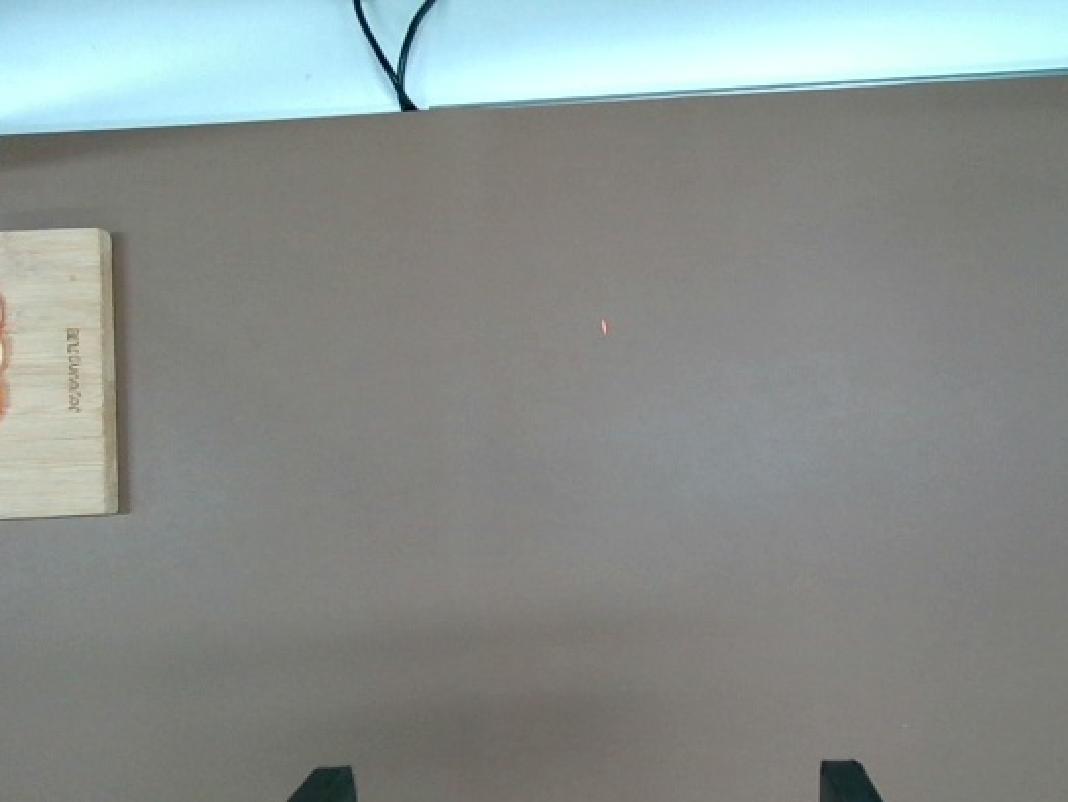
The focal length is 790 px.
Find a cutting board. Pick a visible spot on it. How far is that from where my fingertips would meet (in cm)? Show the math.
Where the fingertips would meet: at (589, 778), depth ~ 16.4 cm
Cutting board: at (51, 377), depth ~ 64.2 cm
Ahead = object depth - fingertip depth = 64.2 - 16.4 = 47.8 cm
Right of the fingertips ~ -47.5 cm
Down from the fingertips ~ -15.4 cm
Distance = sqrt(ahead**2 + right**2 + down**2) = sqrt(47.8**2 + (-47.5)**2 + (-15.4)**2) = 69.1 cm
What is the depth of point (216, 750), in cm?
65.1
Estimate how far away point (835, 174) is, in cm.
65.9
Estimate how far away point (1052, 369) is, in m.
0.653
